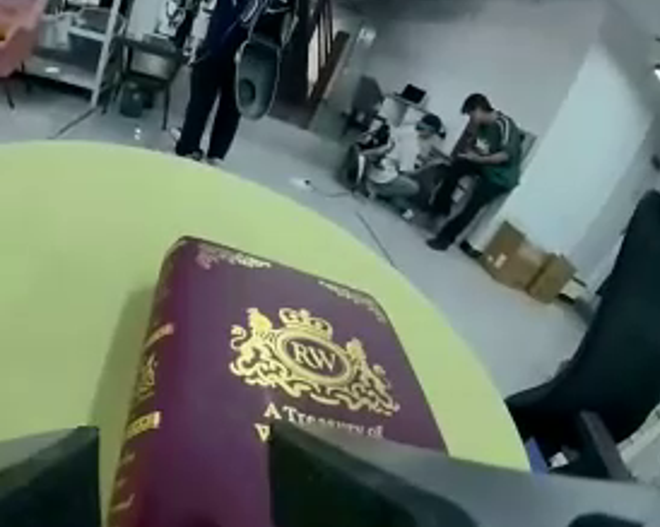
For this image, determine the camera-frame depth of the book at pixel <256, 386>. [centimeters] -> Roughly 15.7 cm.
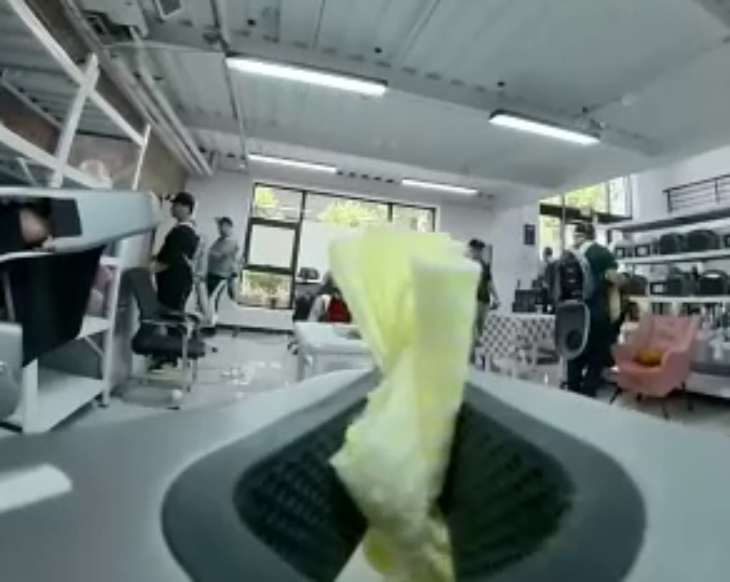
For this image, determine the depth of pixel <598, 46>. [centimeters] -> Roughly 192.7 cm.
